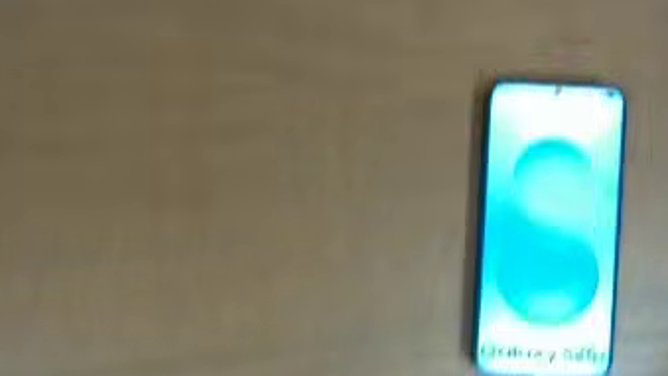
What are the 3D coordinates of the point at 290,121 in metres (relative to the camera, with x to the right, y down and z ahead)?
(-0.025, -0.037, 0.353)

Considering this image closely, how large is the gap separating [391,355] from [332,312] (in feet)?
0.133

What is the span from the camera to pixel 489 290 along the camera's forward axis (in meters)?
0.356

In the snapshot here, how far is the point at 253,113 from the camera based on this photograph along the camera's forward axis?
13.82 inches

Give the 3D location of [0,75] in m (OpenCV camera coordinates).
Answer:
(-0.182, -0.062, 0.336)

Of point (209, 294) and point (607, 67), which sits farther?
point (607, 67)

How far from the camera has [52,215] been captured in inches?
13.26

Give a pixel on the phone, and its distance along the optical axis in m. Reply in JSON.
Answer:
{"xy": [552, 233], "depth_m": 0.360}

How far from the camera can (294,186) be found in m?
0.352

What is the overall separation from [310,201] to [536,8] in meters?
0.167

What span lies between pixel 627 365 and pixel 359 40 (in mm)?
236

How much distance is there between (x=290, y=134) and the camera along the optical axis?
353mm

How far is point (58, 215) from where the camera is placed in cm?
33.7

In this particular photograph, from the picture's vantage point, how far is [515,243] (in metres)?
0.358

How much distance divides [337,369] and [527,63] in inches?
7.86

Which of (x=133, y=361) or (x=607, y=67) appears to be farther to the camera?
(x=607, y=67)

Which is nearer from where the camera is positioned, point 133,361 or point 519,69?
point 133,361

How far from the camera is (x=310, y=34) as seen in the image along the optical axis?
35.6 cm
